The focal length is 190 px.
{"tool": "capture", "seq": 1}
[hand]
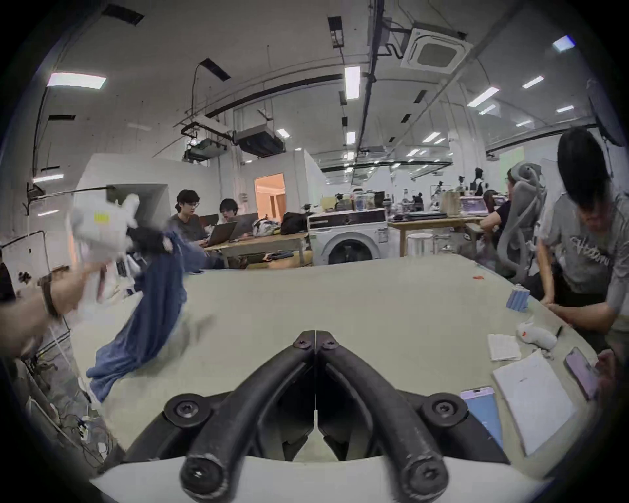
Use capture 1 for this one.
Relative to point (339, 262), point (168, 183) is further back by 7.9 ft.
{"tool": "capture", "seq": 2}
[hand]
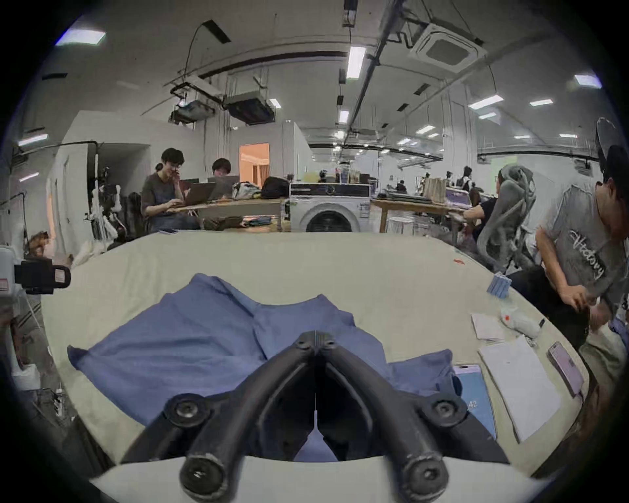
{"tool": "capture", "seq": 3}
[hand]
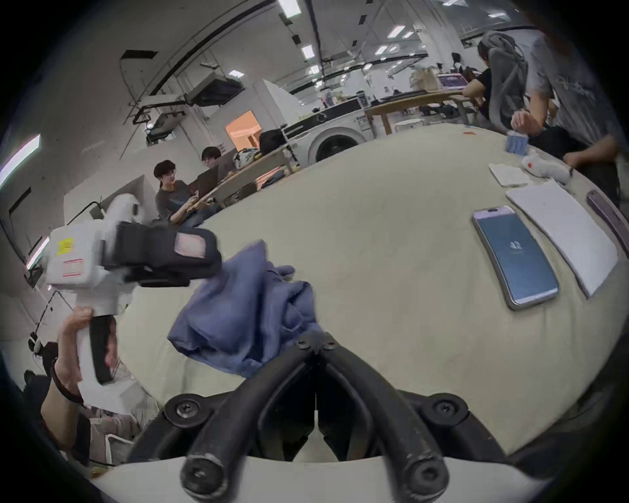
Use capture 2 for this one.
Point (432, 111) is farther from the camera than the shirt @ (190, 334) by 14.5 ft.
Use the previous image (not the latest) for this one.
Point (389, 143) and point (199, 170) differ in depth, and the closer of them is point (199, 170).
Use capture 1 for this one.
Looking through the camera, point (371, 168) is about 24.6 ft away.
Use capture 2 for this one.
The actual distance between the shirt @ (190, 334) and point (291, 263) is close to 1.3 ft.
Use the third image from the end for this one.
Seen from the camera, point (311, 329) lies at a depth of 1.6 ft.
